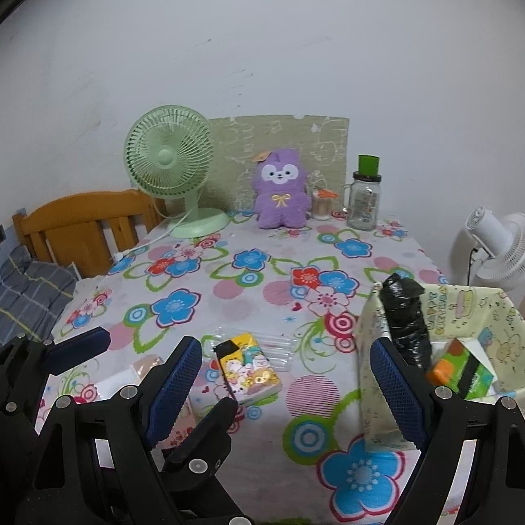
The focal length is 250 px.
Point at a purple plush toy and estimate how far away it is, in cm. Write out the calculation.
Location: (281, 192)
Edges: (254, 191), (305, 187)
Apparent size = sqrt((305 - 254)^2 + (191 - 187)^2) = 51 px
Physical size: about 12.7 cm
Distance from the camera = focal length * physical size / apparent size = 250 * 12.7 / 51 = 62.3 cm
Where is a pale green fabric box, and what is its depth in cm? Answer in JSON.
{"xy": [492, 333], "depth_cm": 23.7}
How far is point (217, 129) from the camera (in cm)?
60.6
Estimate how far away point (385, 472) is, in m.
0.17
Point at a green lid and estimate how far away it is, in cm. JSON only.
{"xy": [369, 165], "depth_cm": 52.9}
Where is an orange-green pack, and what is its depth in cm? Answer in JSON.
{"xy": [461, 372], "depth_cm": 18.8}
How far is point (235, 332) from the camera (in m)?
0.33
